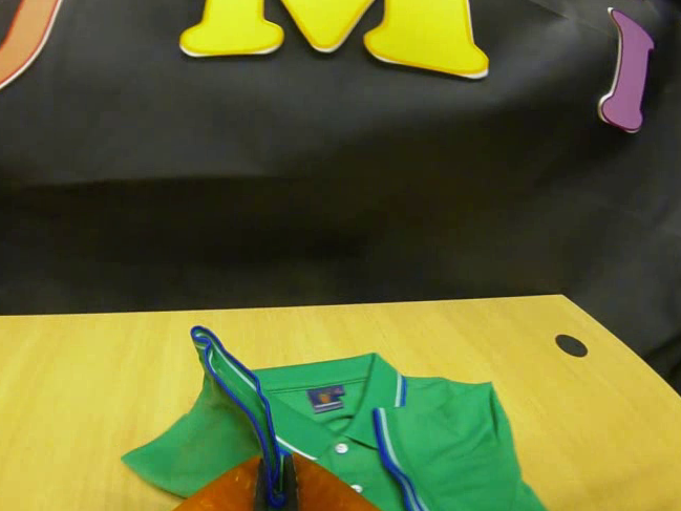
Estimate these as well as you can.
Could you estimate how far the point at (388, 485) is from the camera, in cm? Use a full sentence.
In this image, the depth of the point at (388, 485) is roughly 16.2 cm.
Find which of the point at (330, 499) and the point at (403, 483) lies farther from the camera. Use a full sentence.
In terms of distance to the camera, between the point at (330, 499) and the point at (403, 483) the larger belongs to the point at (403, 483).
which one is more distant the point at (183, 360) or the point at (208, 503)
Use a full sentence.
Between the point at (183, 360) and the point at (208, 503), the greater distance from the camera belongs to the point at (183, 360).
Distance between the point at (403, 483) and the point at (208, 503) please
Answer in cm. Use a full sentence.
Between the point at (403, 483) and the point at (208, 503), the distance is 13.9 cm.
